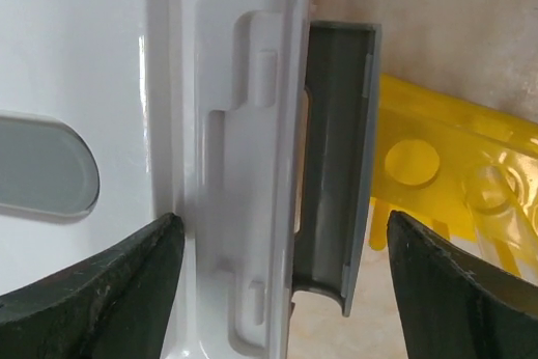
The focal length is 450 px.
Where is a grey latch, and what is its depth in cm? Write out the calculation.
Position in the image: (343, 44)
Opposite edges: (328, 294), (346, 23)
Span in the image = sqrt((346 - 328)^2 + (294 - 23)^2) = 272 px
True span: about 9.5 cm
Depth = focal length * true span / span in the image = 450 * 9.5 / 272 = 15.7 cm
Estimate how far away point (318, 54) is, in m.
0.145
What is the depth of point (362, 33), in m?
0.143
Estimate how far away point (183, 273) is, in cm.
14.1
